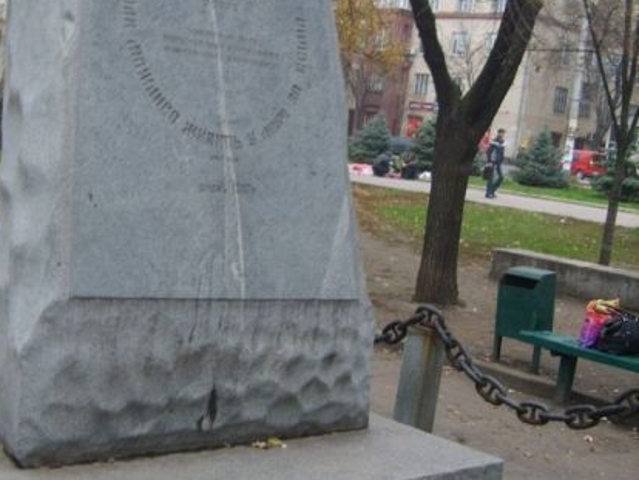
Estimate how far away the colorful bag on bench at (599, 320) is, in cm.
770.7
